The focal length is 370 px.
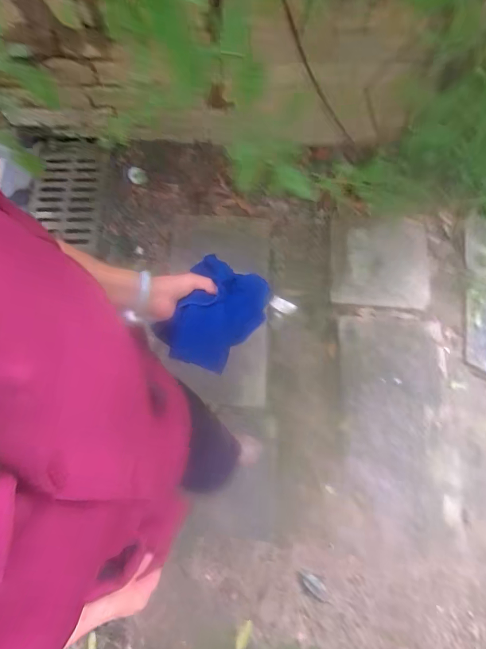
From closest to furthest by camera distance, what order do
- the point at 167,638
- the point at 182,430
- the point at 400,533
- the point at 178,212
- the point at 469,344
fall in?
the point at 182,430
the point at 167,638
the point at 400,533
the point at 469,344
the point at 178,212

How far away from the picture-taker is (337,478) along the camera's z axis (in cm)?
122.4

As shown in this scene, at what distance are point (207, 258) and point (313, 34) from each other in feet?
3.674

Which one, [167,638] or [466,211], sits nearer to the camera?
[167,638]

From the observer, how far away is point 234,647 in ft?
3.484

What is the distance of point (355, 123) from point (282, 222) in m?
0.450

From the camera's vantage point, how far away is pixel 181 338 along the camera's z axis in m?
0.595

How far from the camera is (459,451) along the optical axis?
1.233m

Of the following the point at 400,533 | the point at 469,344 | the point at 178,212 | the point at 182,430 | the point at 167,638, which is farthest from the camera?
the point at 178,212

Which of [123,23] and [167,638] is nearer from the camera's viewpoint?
[167,638]

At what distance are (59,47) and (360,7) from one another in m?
1.022

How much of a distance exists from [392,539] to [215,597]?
581 mm

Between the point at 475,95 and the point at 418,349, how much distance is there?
846 millimetres

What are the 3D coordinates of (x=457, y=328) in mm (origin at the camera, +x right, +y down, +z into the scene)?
(776, 15, 1392)

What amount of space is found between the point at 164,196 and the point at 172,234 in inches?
6.43

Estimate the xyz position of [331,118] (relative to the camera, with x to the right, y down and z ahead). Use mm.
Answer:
(340, -790, 1473)

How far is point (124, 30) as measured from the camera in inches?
51.63

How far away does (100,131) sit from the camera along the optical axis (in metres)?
1.612

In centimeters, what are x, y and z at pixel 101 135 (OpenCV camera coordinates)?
(-61.8, -82.1, 162.6)

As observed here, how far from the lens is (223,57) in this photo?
138.7cm

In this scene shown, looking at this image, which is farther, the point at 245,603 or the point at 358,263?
the point at 358,263

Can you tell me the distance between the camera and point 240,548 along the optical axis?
47.37 inches

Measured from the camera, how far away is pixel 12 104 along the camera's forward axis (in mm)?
1508
